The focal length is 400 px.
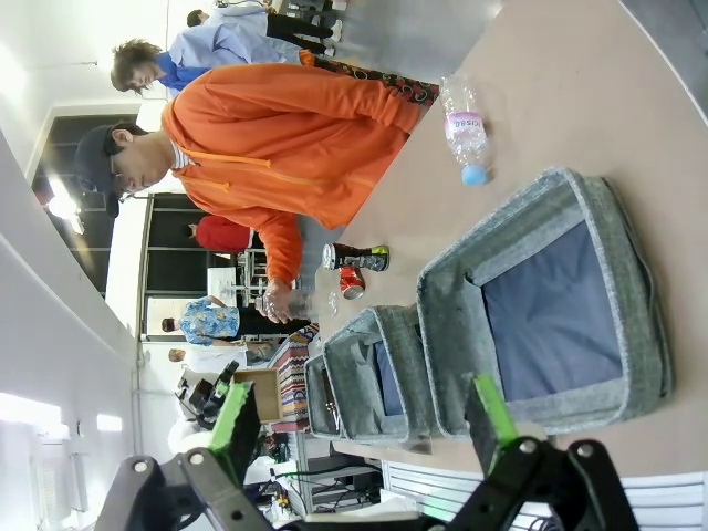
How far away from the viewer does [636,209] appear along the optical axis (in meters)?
0.302

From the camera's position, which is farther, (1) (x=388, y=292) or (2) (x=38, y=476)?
(2) (x=38, y=476)

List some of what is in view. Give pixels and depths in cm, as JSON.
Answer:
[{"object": "Can basket", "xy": [614, 221], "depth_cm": 27.9}]

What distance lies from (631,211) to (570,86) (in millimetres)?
162

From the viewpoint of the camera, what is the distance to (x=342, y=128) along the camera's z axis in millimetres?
967

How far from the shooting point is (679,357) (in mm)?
254

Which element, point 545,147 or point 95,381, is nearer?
point 545,147

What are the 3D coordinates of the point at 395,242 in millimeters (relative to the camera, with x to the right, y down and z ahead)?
(82, -60, 786)

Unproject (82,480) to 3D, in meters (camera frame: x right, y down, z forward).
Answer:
(-2.294, 1.751, 2.452)

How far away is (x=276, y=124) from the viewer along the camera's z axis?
89.9 cm

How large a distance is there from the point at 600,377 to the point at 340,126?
83.9 cm

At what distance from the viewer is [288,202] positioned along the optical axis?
3.462 ft

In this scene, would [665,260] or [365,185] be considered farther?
[365,185]

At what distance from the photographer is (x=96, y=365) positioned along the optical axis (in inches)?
139.38

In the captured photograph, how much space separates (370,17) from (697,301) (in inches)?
141.75

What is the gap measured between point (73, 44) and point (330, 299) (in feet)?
16.442

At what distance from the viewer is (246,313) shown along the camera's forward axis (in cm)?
423.1

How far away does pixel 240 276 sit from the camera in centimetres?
554.5
